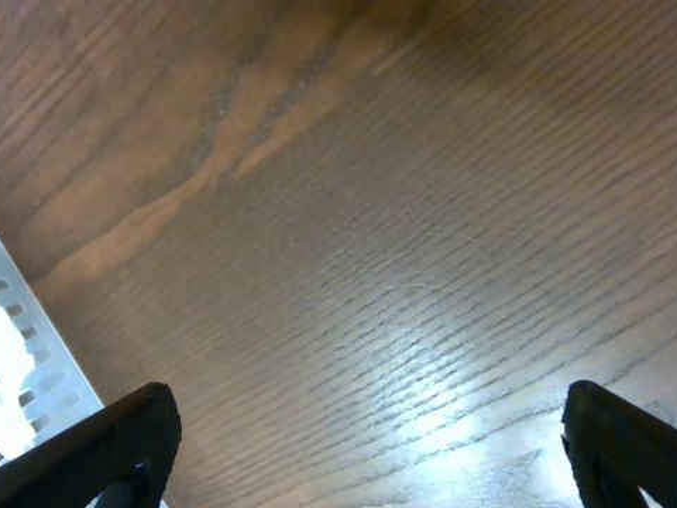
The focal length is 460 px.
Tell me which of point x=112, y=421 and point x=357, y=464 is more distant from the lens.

point x=357, y=464

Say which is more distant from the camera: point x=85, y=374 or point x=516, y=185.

point x=85, y=374

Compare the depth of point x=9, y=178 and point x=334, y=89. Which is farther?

point x=9, y=178

